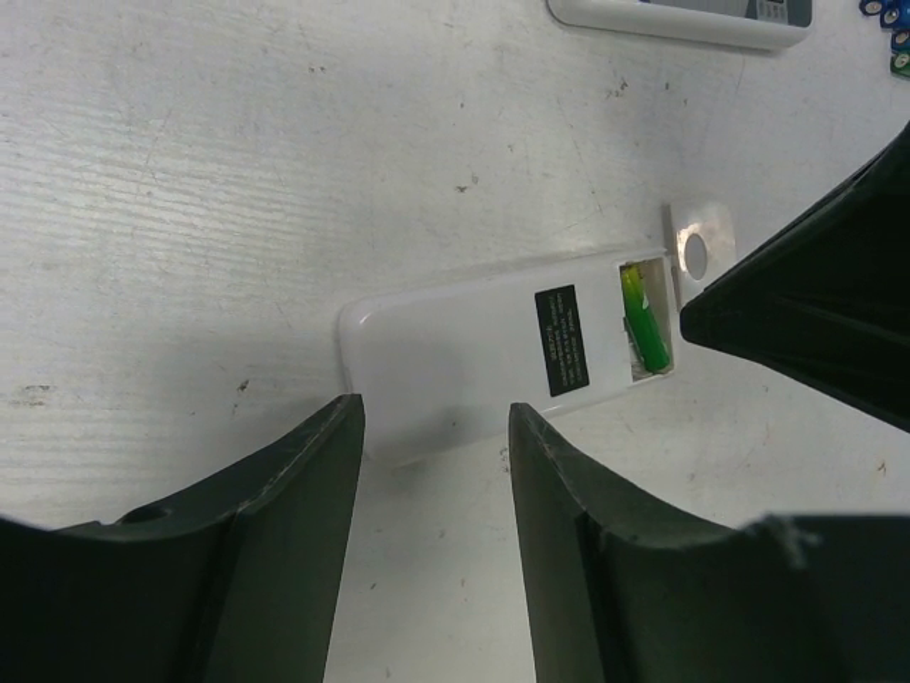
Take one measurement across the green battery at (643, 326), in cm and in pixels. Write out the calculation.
Real span ≈ 4.4 cm
Opposite edges: (622, 268), (659, 371)
Span in pixels = √((659 − 622)² + (371 − 268)²) = 109 px
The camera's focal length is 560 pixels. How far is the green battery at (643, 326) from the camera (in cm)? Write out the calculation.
Depth = focal length × real span / span in pixels = 560 × 4.4 / 109 = 22.6 cm
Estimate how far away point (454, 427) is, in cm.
17.9
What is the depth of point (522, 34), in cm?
20.1
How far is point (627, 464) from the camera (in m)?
0.234
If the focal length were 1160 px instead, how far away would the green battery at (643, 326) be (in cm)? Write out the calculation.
Depth = focal length × real span / span in pixels = 1160 × 4.4 / 109 = 46.8 cm
